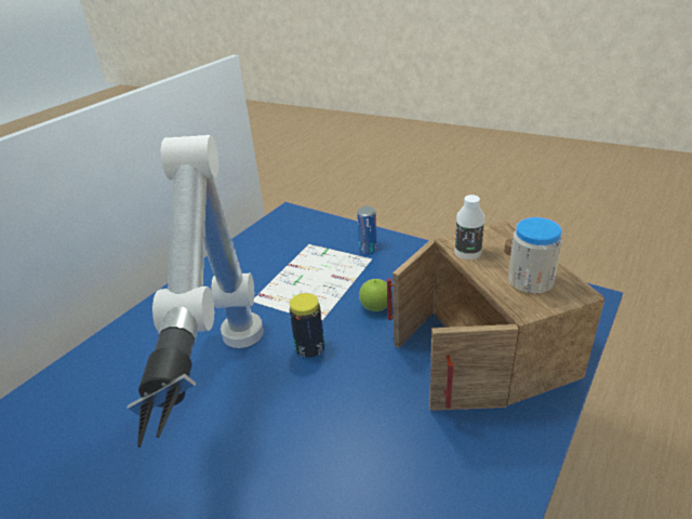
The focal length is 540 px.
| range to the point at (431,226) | 2921 mm. |
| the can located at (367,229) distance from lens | 1507 mm. |
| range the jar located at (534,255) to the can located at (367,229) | 604 mm. |
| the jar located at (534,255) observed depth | 979 mm. |
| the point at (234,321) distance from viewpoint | 1243 mm. |
